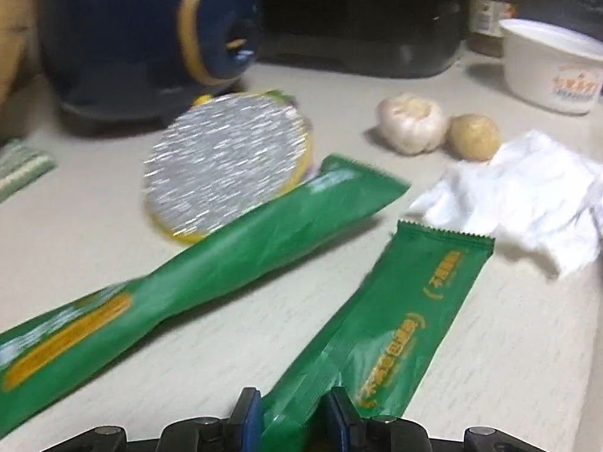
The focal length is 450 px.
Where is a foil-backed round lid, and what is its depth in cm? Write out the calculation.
Location: (235, 152)
Opposite edges: (145, 201), (301, 115)
Size in the image = √((301 − 145)² + (201 − 115)²) = 178 px
Real size ≈ 11.1 cm
Distance from the camera = focal length × real size ÷ size in the image = 450 × 11.1 ÷ 178 = 28.1 cm
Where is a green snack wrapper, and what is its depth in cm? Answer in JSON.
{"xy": [48, 355], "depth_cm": 18.0}
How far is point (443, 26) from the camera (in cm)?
41.0
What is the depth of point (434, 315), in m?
0.182
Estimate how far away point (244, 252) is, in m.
0.199
